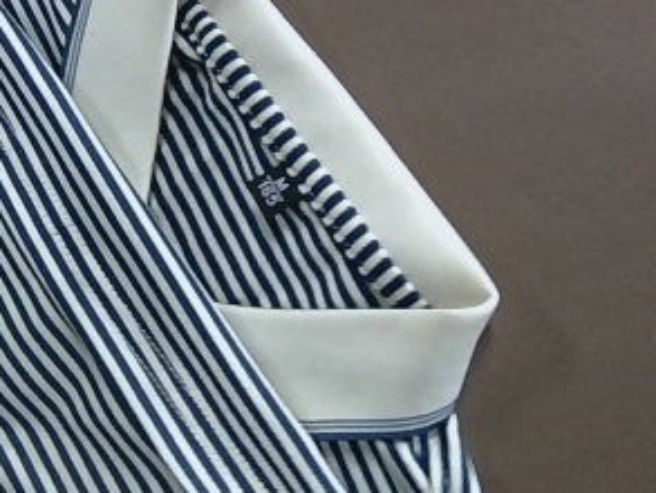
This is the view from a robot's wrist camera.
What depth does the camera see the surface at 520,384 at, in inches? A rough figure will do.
13 inches
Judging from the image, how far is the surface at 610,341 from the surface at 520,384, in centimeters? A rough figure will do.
3 centimeters
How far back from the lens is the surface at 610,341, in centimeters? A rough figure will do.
31 centimeters
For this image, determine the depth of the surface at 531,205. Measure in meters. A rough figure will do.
0.32 meters
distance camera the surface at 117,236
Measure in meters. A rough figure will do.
0.32 meters
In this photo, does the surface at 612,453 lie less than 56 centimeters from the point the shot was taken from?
Yes
